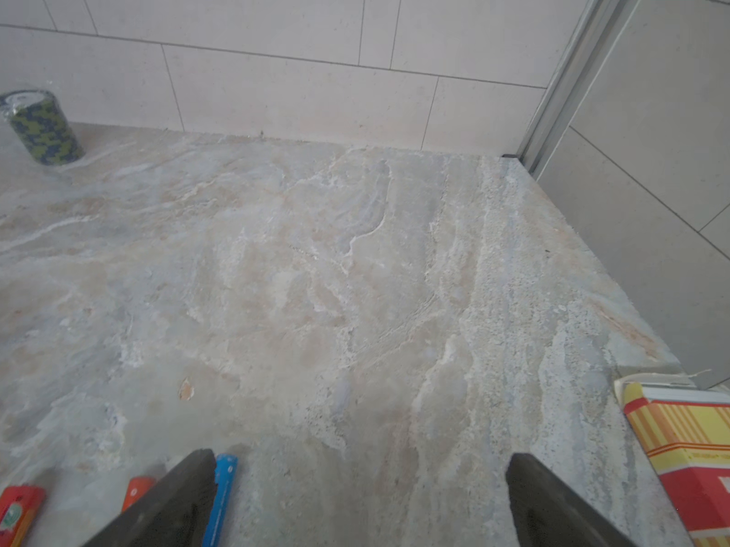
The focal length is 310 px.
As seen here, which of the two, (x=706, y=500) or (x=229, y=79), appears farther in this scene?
(x=229, y=79)

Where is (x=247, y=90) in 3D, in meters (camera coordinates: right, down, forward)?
(-0.141, -0.202, 0.374)

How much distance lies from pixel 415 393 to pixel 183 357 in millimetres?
145

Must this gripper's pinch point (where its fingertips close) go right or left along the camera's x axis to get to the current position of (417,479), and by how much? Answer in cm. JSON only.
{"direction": "right", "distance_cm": 2.9}

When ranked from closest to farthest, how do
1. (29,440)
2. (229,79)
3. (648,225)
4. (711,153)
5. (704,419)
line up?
(29,440) < (704,419) < (711,153) < (648,225) < (229,79)

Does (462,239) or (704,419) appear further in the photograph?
(462,239)

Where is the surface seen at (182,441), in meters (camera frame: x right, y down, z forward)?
(-0.096, 0.082, 0.155)

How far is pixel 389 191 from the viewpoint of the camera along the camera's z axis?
13.23 inches

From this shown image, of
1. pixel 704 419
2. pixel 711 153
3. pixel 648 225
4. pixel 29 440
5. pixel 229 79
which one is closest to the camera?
pixel 29 440

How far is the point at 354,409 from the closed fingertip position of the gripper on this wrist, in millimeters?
87

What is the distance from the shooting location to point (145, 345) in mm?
187

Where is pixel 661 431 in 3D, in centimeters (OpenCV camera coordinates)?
(16.9, 8.4, 17.4)

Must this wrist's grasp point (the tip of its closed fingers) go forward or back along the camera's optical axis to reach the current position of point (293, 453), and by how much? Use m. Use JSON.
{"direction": "forward", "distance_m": 0.065}

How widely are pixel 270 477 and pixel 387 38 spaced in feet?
1.348

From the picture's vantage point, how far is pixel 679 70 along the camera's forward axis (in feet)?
0.981

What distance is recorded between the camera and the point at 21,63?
1.086ft

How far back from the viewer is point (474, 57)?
1.266 ft

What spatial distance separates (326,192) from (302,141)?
0.349 feet

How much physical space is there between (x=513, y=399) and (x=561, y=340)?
70 mm

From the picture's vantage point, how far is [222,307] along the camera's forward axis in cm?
21.3

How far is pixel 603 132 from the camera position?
36.9cm

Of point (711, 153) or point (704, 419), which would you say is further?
point (711, 153)

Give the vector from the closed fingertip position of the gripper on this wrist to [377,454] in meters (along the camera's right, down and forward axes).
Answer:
(0.008, 0.036, 0.070)

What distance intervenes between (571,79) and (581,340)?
13.00 inches

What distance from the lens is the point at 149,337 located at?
0.628 ft

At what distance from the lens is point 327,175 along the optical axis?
1.120 feet

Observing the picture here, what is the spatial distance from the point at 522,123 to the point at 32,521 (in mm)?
563
